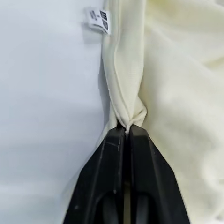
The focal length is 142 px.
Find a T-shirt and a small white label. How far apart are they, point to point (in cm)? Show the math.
T-shirt: pixel (199, 93), depth ≈ 10.3 cm
Small white label: pixel (98, 18), depth ≈ 9.4 cm
Gap in the image plane ≈ 8.6 cm
Depth gap = 10.3 - 9.4 = 0.9 cm
Total distance = √(gap in the image plane² + depth gap²) = √(8.6² + 0.9²) = 8.6 cm
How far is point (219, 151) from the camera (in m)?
0.094
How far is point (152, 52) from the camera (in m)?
0.098
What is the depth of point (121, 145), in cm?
7.1
